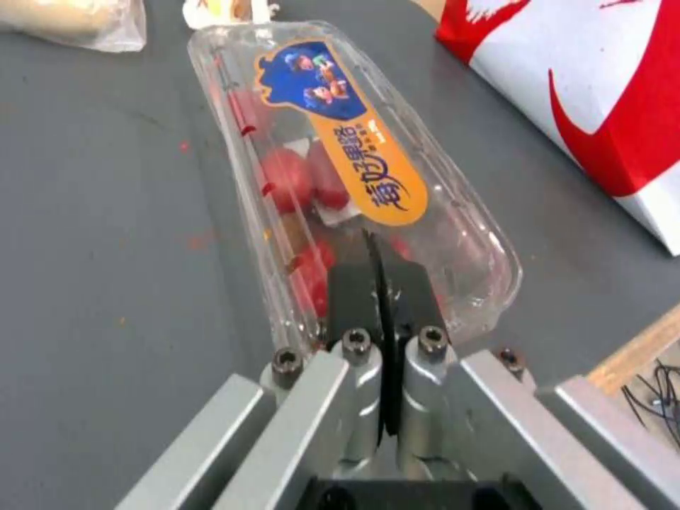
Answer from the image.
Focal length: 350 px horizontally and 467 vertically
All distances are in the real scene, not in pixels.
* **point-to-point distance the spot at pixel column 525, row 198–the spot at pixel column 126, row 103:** 28.2 centimeters
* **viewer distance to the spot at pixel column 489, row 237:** 22.2 centimeters
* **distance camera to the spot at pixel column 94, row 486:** 11.3 centimeters
